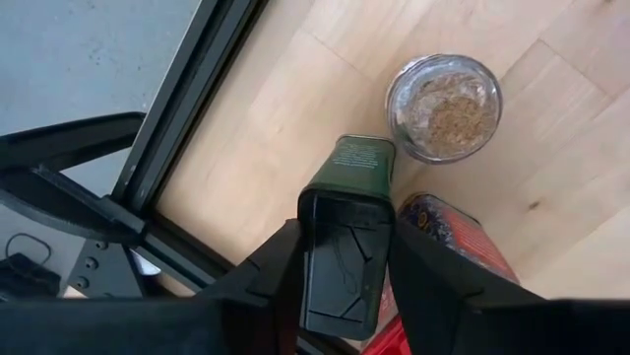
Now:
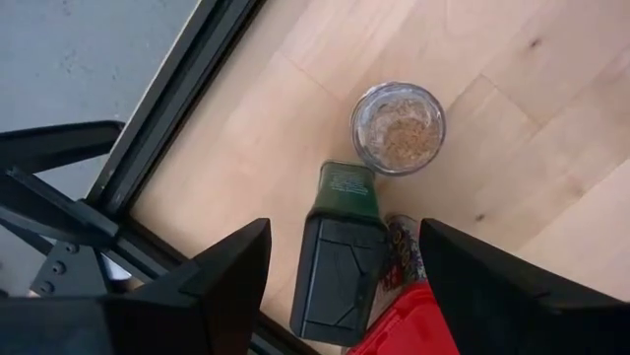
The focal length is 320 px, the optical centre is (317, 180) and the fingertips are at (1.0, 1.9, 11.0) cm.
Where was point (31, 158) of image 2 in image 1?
[56, 155]
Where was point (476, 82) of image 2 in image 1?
[533, 49]
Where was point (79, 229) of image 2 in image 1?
[107, 226]
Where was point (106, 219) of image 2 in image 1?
[132, 215]
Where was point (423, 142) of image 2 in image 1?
[476, 124]
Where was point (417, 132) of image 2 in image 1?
[469, 113]
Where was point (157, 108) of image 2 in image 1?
[176, 96]
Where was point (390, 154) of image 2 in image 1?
[436, 140]
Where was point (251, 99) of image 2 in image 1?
[274, 82]
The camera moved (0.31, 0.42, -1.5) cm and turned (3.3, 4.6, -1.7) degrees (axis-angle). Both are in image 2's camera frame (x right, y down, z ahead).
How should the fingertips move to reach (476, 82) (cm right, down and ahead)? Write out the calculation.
Match in image 1: (533, 49)
Lens distortion: small
Without the rotation = (533, 49) rotated by (-3.3, -4.6, 1.7) degrees = (497, 81)
Parallax in x = 497 - 476 = 21 px
Pixels from centre = 497 - 317 = 180 px
Depth = (focal length * move right - pixels from centre * move ahead) / parallax = (320 * 0.31 - 180 * (-1.5)) / 21 = (99.2 - (-270)) / 21 = 369.2 / 21 = 17.6 cm
Right of the camera = (x - centre x) * depth / focal length = (476 - 317) * 17.6 / 320 = 8.7 cm
Down from the camera = (y - centre y) * depth / focal length = (82 - 180) * 17.6 / 320 = -5.4 cm
From the fingertips = (right, down, depth) - fingertips = (8.7, -5.4, 17.6) - (1.0, 1.9, 11.0) = (7.7, -7.3, 6.6) cm
Would the fingertips close on that exact spot? no
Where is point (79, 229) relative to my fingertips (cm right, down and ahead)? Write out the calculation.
Match in image 1: (107, 226)
Lens distortion: small
Without the rotation = (107, 226) rotated by (-3.3, -4.6, 1.7) degrees = (64, 241)
Parallax in x = 64 - 79 = -15 px
Pixels from centre = 64 - 317 = -253 px
Depth = (focal length * move right - pixels from centre * move ahead) / parallax = (320 * 0.31 - (-253) * (-1.5)) / (-15) = (99.2 - 379.5) / (-15) = -280.3 / (-15) = 18.7 cm
Right of the camera: about -14.1 cm
Down from the camera: about 2.9 cm
From the fingertips = (right, down, depth) - fingertips = (-14.1, 2.9, 18.7) - (1.0, 1.9, 11.0) = (-15.1, 1.0, 7.7) cm
Would the fingertips close on that exact spot? no
